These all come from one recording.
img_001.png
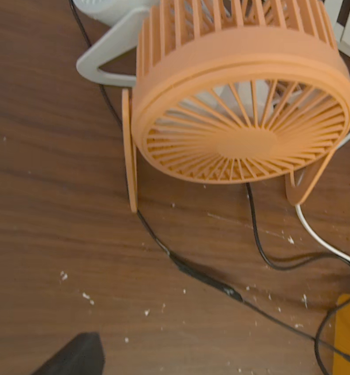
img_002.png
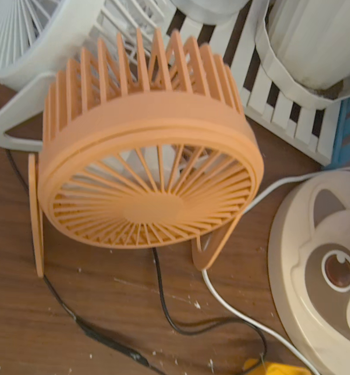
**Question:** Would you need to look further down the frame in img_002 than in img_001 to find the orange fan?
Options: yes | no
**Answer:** yes

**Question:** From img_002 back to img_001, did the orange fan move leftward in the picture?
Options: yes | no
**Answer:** no

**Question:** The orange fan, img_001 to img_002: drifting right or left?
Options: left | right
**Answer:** left

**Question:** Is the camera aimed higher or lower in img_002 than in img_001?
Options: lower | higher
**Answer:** higher

